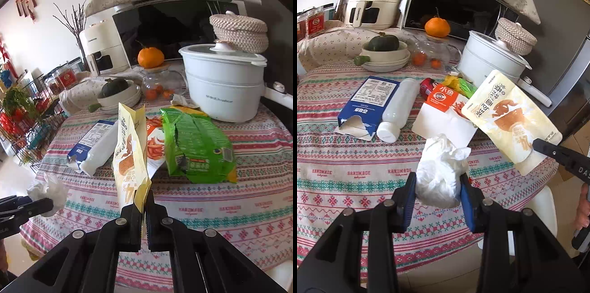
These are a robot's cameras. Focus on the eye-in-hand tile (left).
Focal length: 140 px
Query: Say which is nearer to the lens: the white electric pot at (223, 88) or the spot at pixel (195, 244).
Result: spot at pixel (195, 244)
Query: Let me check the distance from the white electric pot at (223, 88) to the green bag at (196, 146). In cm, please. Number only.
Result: 15.5
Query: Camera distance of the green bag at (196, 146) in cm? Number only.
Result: 20.8
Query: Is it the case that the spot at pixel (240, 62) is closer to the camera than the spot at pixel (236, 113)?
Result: Yes.
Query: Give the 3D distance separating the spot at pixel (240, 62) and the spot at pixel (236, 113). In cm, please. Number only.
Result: 12.8
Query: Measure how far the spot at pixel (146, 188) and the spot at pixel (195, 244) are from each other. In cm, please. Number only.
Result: 5.7
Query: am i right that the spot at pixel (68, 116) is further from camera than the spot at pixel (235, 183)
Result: Yes.
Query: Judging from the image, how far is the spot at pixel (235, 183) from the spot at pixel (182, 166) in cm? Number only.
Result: 12.2
